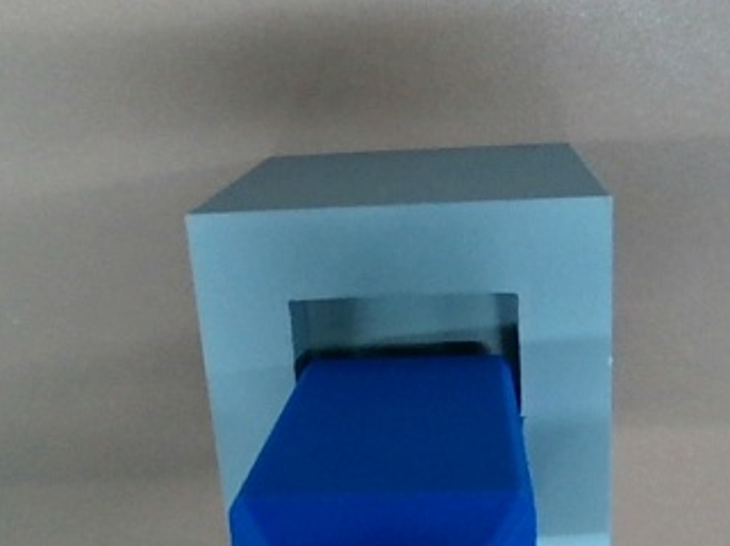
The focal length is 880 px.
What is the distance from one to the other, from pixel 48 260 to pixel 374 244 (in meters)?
0.136

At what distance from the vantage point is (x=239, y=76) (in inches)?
10.36

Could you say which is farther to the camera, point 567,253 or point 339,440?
point 567,253

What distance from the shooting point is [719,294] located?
0.264 metres

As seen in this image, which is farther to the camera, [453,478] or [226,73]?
[226,73]

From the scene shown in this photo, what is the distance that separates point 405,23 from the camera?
0.254m

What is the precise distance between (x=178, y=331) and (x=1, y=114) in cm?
8.3

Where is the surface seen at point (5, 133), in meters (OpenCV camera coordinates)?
(-0.107, -0.042, 0.275)

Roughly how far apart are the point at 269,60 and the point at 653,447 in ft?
0.564

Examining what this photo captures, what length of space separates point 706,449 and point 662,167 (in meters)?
0.095

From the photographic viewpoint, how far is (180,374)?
290 mm

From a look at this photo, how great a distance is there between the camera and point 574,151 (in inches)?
9.59

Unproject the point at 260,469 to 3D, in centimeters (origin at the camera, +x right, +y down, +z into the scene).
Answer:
(-1.7, 3.3, 14.9)

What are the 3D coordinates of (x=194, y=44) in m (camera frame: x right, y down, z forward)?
(-0.049, -0.067, 0.262)

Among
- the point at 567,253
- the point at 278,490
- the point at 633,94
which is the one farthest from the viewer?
the point at 633,94

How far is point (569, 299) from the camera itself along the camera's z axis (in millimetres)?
190

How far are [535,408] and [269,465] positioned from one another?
0.239 feet

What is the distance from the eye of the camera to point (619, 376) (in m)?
0.274

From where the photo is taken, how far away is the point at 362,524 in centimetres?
13.4

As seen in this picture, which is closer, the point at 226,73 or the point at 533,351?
the point at 533,351

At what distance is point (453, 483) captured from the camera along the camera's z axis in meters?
0.139

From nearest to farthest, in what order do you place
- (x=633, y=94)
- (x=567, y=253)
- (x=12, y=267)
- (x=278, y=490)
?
1. (x=278, y=490)
2. (x=567, y=253)
3. (x=633, y=94)
4. (x=12, y=267)

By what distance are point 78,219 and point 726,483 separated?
0.737 feet
